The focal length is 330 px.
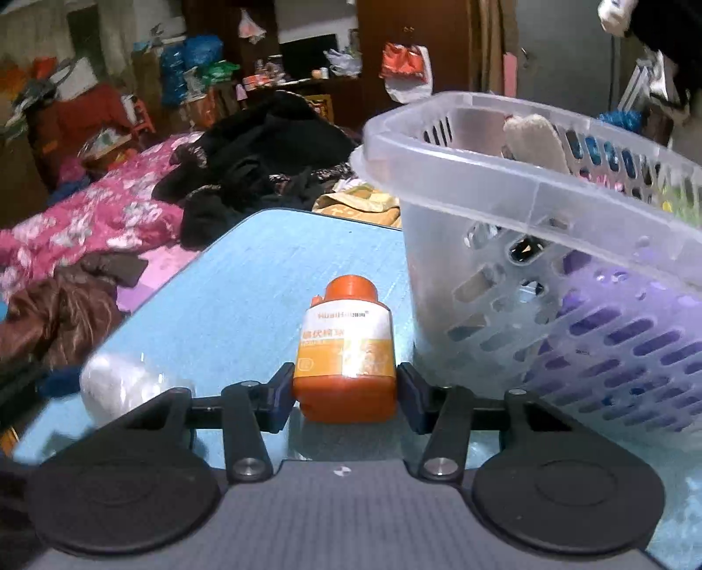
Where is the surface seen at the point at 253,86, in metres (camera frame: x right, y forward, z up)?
(-0.837, 2.375, 1.838)

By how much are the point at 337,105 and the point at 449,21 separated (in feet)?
3.651

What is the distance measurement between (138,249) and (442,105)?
3.055 feet

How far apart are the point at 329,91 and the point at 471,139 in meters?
2.468

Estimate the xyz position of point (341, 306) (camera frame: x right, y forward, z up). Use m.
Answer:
(-0.003, 0.148, -0.005)

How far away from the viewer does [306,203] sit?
95.9 cm

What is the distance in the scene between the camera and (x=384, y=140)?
4.15 inches

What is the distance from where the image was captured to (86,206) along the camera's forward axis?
38.26 inches

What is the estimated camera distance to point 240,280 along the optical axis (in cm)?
25.4

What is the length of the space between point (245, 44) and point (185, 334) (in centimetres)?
310.8

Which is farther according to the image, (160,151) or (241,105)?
(241,105)

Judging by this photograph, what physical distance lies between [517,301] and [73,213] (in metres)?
1.452

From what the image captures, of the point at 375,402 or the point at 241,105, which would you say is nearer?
the point at 375,402

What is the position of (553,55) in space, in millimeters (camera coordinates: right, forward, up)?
(1427, 1472, 1667)

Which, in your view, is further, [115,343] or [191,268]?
[191,268]

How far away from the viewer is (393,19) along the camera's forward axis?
1.609m

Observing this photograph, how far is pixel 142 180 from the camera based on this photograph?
1.231 metres

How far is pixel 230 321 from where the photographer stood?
8.64 inches

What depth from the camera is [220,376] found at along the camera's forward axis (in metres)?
0.185

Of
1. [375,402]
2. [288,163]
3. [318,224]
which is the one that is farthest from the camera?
[288,163]

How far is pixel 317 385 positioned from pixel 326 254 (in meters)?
0.164

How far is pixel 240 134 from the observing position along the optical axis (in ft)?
3.883

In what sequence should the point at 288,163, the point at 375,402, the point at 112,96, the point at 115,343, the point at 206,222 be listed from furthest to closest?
the point at 112,96 → the point at 288,163 → the point at 206,222 → the point at 115,343 → the point at 375,402
